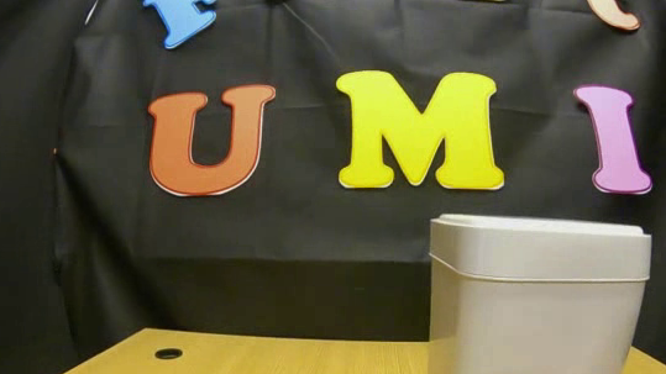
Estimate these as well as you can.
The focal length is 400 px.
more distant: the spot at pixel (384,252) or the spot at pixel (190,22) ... The spot at pixel (190,22)
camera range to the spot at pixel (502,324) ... 25.9cm
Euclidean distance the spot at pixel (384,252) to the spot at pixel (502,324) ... 48.6cm
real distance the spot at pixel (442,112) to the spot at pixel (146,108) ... 64.0cm
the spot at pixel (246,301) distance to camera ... 74.1cm
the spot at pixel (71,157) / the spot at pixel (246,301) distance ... 56.4cm
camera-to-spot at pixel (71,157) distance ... 77.8cm
